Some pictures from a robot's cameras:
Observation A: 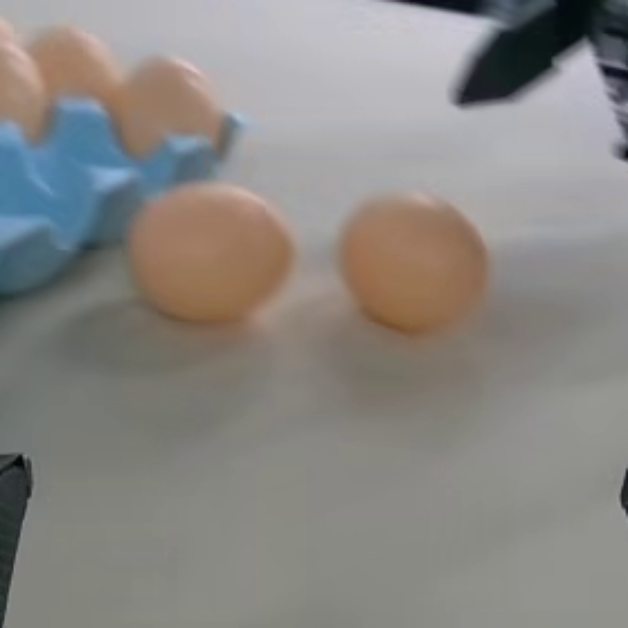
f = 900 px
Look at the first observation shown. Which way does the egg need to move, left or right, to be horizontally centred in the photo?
Right.
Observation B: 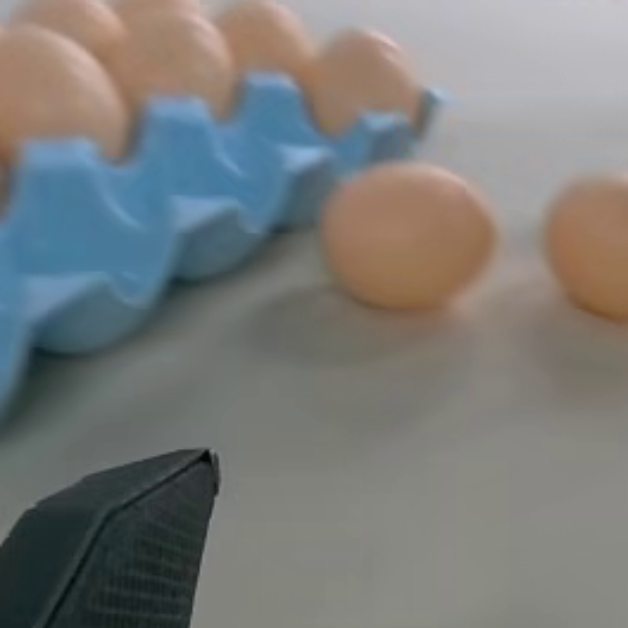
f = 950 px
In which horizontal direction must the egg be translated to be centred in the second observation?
Left.
